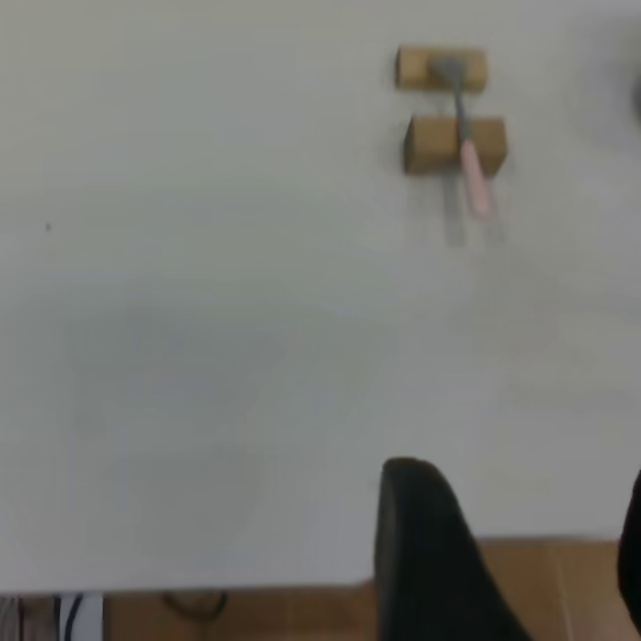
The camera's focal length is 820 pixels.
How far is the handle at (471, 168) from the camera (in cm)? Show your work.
Physical span ~ 5.1 cm
Endpoints: (465, 141), (484, 217)
Span in the image = sqrt((484 - 465)**2 + (217 - 141)**2) = 78 px
Distance from the camera = focal length * physical span / span in the image = 820 * 5.1 / 78 = 53.6 cm
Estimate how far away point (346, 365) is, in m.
0.508
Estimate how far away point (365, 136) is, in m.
0.579
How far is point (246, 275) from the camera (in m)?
0.534
